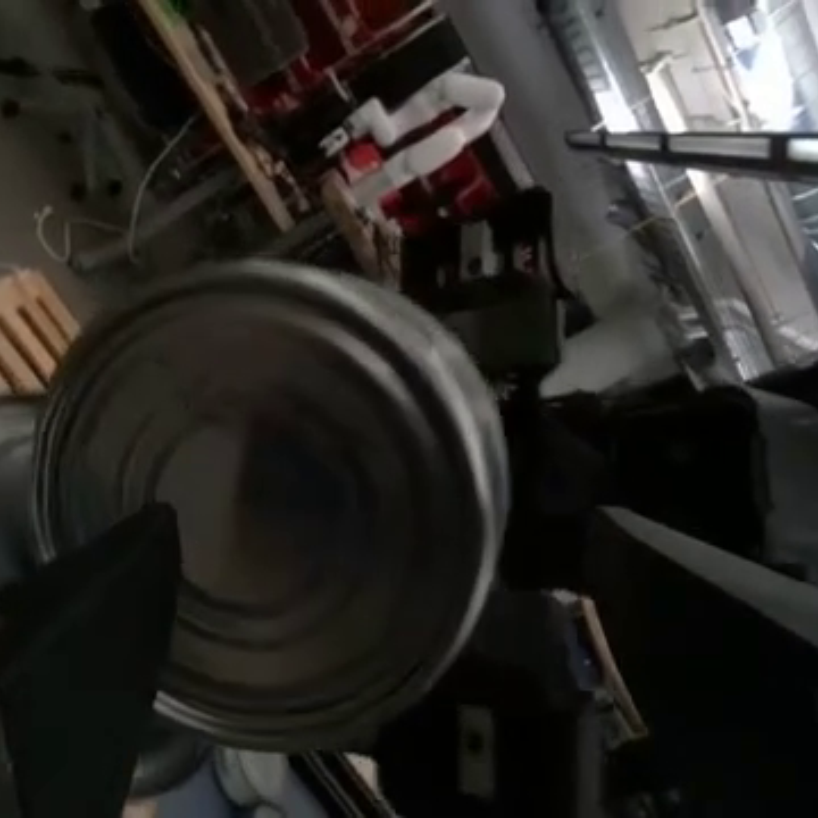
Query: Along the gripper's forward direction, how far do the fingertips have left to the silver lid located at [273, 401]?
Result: 0.010 meters
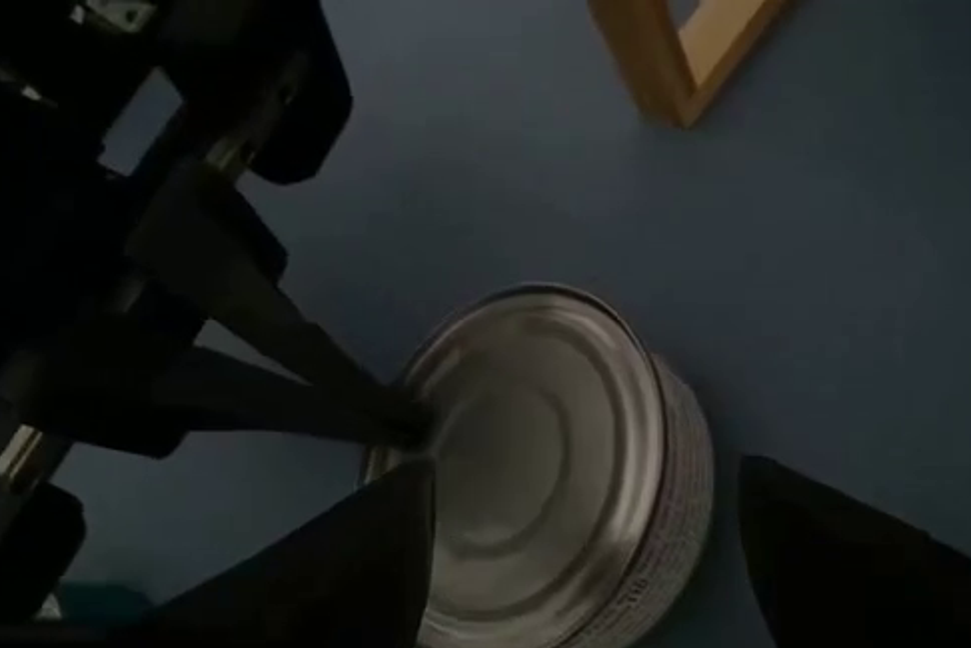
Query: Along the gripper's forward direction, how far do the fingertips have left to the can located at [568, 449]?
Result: 0.042 meters
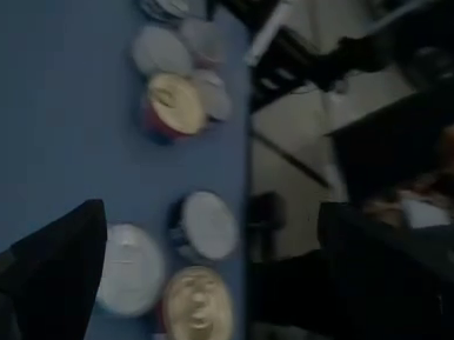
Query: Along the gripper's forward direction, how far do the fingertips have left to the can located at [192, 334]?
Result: 0.176 meters
